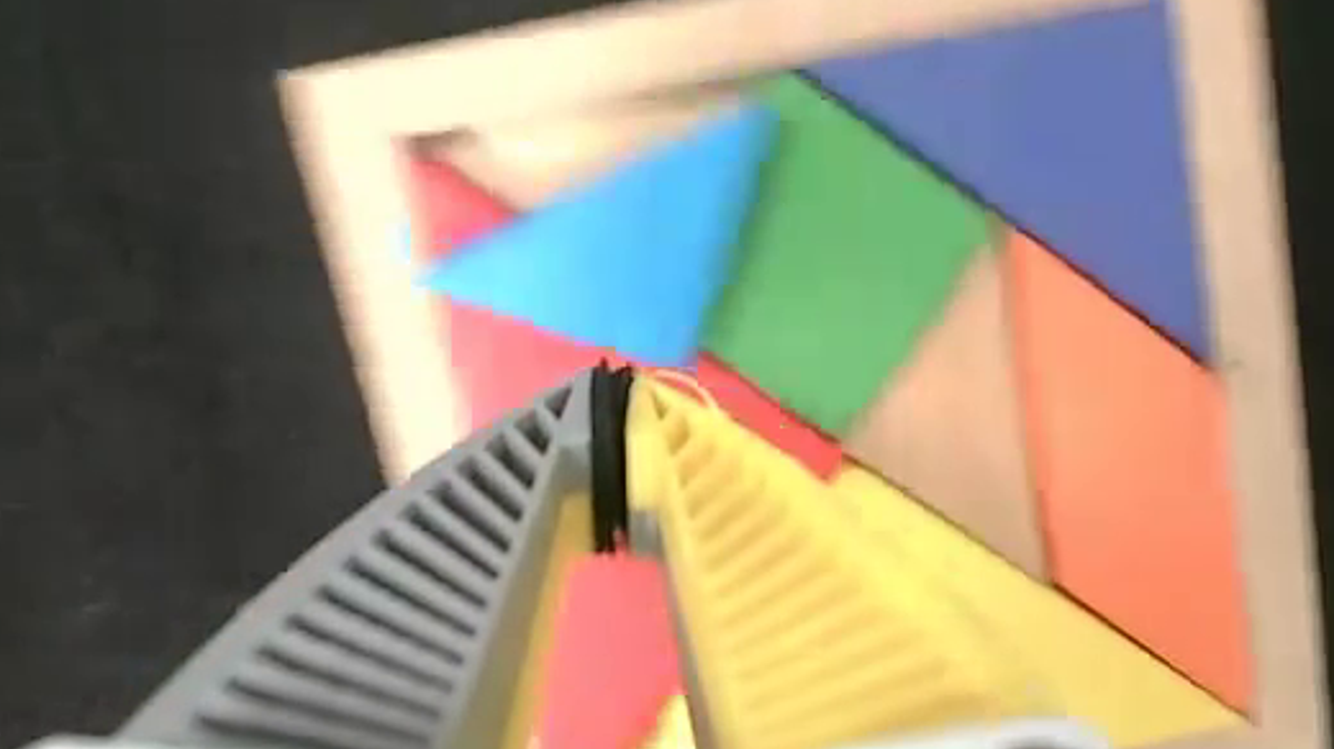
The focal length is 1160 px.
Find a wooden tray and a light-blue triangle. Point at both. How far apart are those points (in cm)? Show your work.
Wooden tray: pixel (763, 42), depth: about 14.9 cm
Light-blue triangle: pixel (609, 257), depth: about 15.1 cm
Difference in the image plane: about 3.4 cm
Depth difference = 15.1 - 14.9 = 0.2 cm
Straight-line distance = sqrt(difference in the image plane^2 + depth difference^2) = sqrt(3.4^2 + 0.2^2) = 3.4 cm
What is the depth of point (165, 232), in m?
0.15
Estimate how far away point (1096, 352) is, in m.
0.16
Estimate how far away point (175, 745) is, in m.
0.08
